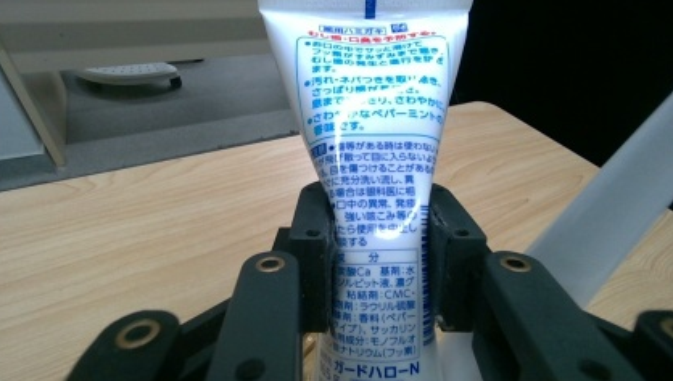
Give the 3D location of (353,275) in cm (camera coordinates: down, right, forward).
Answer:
(2.1, 0.4, 8.7)

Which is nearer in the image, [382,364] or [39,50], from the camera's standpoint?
[382,364]

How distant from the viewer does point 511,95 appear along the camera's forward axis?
1.03 m

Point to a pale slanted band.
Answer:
(590, 214)

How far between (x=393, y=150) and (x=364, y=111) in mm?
12

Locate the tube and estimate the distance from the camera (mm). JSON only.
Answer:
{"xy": [374, 158], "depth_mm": 88}

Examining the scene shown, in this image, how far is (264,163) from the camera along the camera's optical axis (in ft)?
1.13

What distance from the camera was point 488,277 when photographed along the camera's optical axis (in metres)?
0.07

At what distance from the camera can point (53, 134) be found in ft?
3.57

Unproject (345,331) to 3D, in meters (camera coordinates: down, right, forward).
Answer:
(0.035, 0.002, 0.086)

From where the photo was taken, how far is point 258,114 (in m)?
1.46

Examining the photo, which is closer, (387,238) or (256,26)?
(387,238)

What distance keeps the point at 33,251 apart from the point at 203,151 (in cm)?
105.5

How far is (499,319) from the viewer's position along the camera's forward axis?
0.06 meters

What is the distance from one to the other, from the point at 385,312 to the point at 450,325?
1.5cm

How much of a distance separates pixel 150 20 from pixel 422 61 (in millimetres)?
1164

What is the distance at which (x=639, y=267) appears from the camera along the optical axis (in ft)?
0.95

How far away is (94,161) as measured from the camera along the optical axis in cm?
113.9

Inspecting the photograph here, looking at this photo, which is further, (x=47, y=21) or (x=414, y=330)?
(x=47, y=21)
